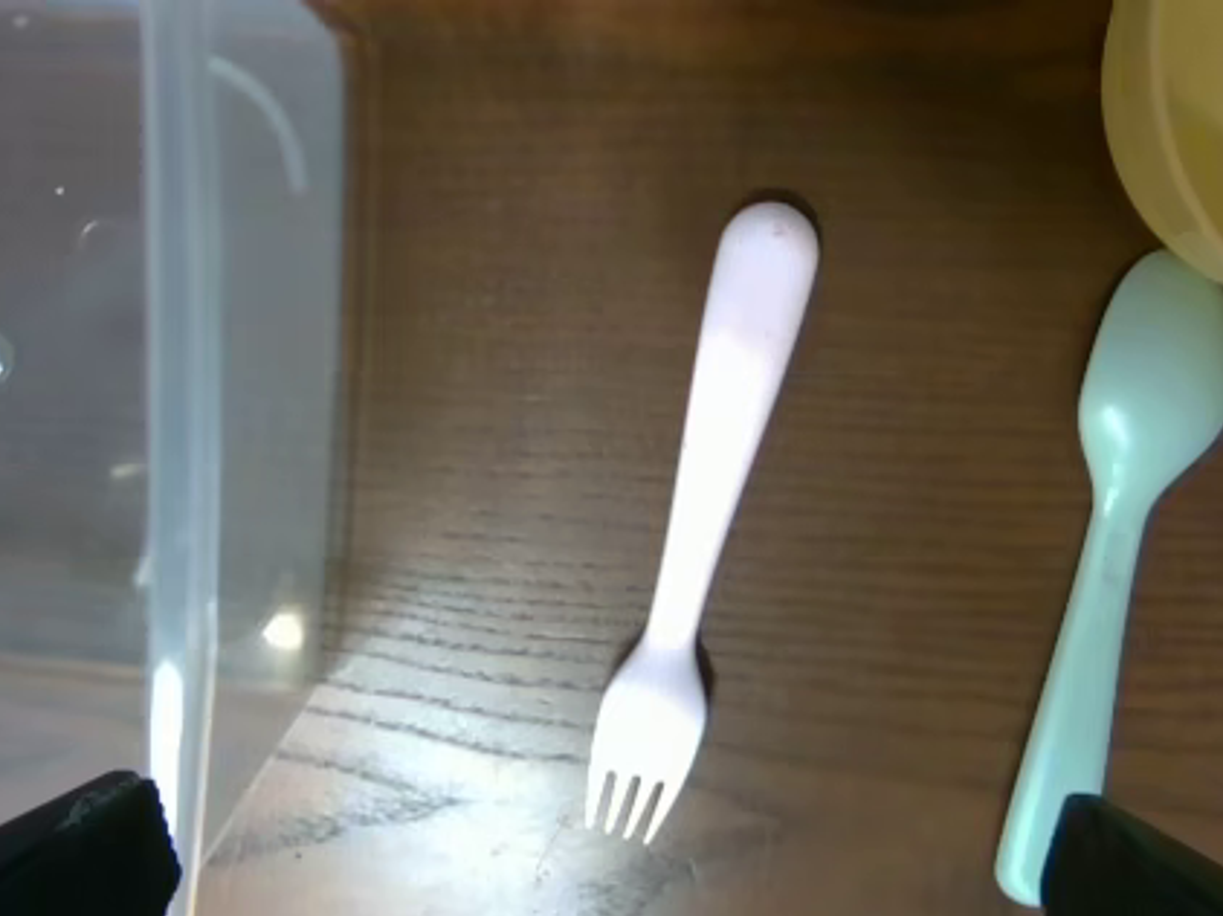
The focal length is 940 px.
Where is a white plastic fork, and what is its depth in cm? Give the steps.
Position in the image: (650, 720)
Endpoints: (623, 835), (780, 205)
Size in the image = sqrt((780 - 623)^2 + (835 - 205)^2) = 649 px
Physical size ≈ 15.7 cm
Depth = focal length * physical size / size in the image = 940 * 15.7 / 649 = 22.7 cm
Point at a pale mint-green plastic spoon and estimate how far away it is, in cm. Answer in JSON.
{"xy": [1160, 386], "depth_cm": 20.3}
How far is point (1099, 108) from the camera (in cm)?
19.9
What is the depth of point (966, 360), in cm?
21.2
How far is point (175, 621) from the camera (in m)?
0.237
